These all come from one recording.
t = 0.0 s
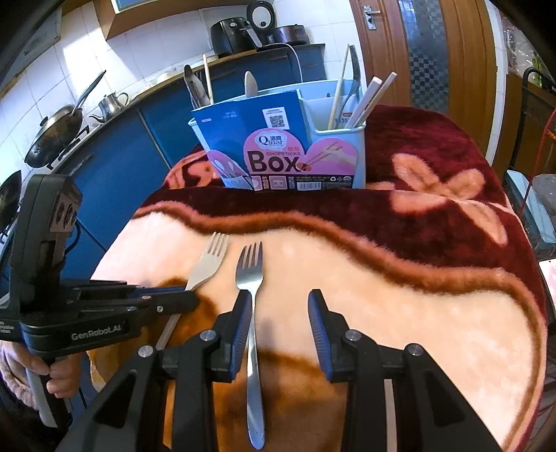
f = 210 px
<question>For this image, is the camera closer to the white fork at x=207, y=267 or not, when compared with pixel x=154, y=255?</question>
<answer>Yes</answer>
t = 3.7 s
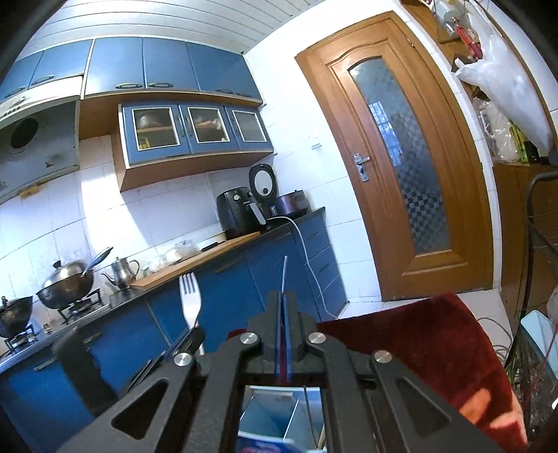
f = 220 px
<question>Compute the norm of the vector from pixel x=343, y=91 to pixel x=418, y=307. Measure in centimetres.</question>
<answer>Around 131.3 cm</answer>
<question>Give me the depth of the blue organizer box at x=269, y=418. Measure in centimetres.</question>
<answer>Around 20.7 cm</answer>
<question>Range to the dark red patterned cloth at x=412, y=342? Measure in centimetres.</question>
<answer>Around 28.9 cm</answer>
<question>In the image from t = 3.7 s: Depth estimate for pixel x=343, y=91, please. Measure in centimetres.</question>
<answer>Around 107.6 cm</answer>
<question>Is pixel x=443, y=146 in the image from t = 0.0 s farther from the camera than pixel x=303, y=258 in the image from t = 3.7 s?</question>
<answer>No</answer>
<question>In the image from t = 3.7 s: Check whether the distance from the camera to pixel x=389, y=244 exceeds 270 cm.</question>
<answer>No</answer>
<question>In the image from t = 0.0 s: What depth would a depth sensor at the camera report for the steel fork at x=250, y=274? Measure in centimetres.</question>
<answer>Around 17.1 cm</answer>
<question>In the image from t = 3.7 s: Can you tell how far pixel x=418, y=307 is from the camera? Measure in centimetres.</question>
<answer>Around 36.5 cm</answer>
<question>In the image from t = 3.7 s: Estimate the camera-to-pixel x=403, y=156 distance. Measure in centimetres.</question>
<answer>Around 103.3 cm</answer>
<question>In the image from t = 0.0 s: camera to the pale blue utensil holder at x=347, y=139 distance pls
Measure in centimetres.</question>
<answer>Around 17.2 cm</answer>
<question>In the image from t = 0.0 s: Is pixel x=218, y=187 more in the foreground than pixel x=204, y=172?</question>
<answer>Yes</answer>
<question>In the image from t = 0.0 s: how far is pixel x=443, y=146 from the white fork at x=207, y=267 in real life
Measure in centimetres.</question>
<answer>Around 36.1 cm</answer>
